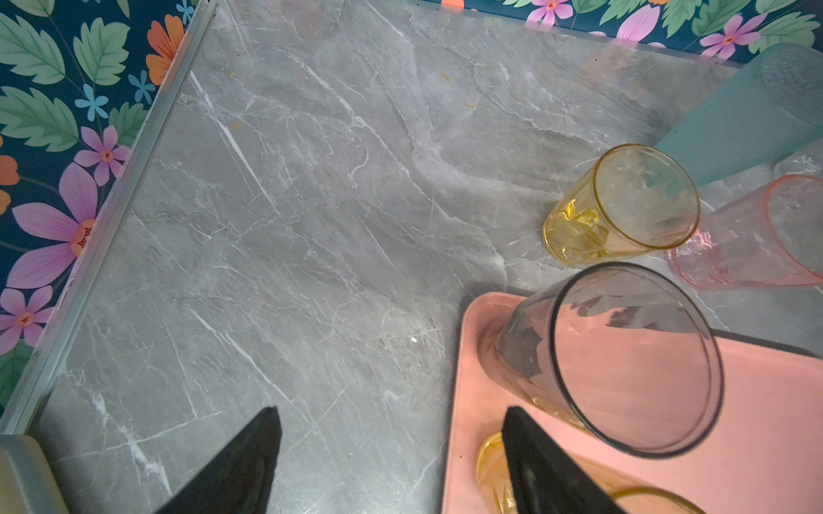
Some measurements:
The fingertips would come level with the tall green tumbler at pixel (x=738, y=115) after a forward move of 20.3cm.
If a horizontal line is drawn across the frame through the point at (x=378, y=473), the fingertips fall above it.
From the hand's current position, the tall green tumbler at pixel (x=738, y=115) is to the right.
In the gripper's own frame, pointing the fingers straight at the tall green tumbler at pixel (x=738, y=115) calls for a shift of 29.3cm right and 8.1cm up.
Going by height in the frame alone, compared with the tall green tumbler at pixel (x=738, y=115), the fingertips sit lower.
